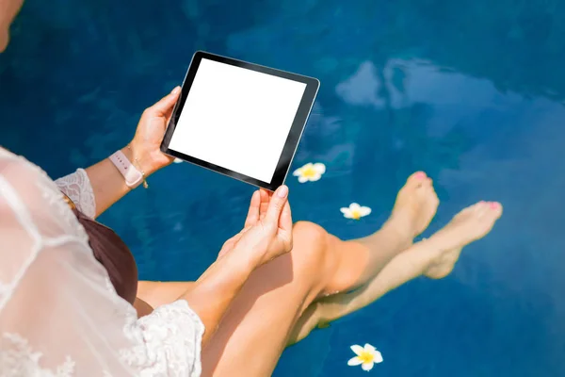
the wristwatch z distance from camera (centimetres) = 128
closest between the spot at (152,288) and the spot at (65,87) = spot at (152,288)
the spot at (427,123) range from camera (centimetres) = 152
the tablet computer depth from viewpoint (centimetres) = 123
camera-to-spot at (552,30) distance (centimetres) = 152
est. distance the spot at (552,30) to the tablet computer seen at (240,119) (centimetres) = 67
